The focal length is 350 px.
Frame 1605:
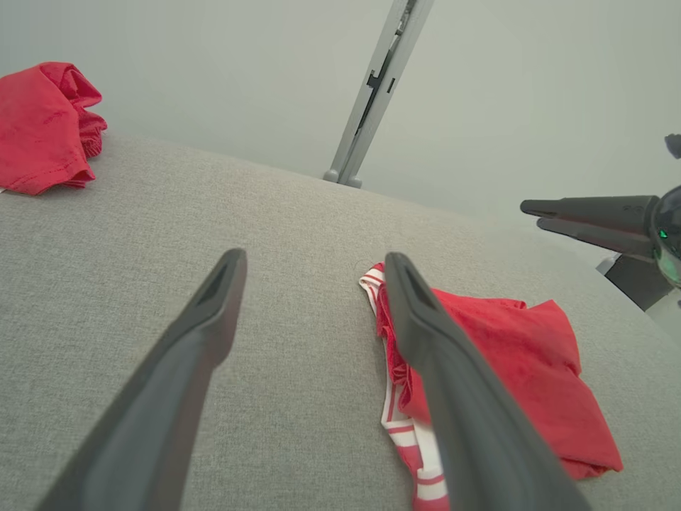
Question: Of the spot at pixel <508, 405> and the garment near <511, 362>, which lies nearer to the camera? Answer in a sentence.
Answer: The spot at pixel <508, 405> is the nearer one.

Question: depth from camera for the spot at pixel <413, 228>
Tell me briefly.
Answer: Close to 0.514 m.

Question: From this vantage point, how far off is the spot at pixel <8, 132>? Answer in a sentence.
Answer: The depth is 0.280 m.

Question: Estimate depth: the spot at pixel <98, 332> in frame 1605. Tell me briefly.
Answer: Maybe 0.223 m.

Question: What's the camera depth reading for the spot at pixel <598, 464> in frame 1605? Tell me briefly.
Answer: Close to 0.306 m.

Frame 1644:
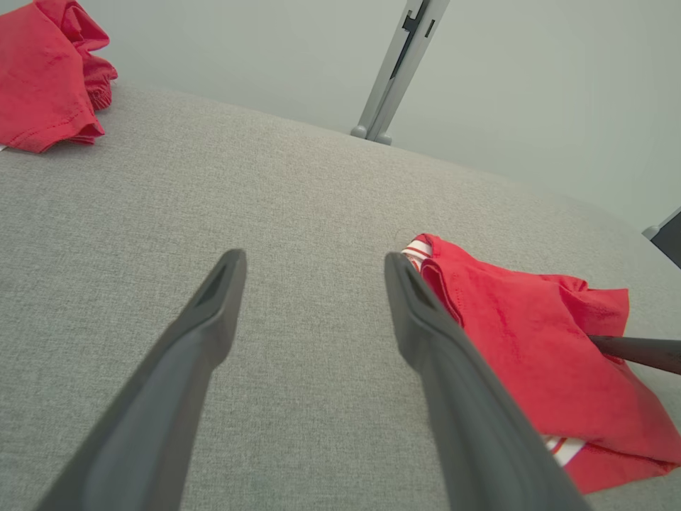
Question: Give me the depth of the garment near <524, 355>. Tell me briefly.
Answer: 0.276 m from the camera.

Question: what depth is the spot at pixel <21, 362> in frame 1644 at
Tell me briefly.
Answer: Approximately 0.164 m.

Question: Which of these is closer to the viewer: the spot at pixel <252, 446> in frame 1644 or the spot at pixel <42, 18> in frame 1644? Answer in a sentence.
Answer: The spot at pixel <252, 446> in frame 1644 is nearer.

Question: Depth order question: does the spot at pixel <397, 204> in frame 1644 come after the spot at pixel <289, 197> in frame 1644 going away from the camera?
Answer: Yes

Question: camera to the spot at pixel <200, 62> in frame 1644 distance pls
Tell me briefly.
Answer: 0.706 m.

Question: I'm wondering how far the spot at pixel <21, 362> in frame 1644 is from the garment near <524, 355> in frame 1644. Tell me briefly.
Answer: Best guess: 0.329 m.

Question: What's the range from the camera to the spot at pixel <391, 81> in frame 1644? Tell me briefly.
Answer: 0.813 m.

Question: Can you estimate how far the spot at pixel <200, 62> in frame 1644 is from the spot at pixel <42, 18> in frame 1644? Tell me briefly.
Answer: roughly 0.512 m

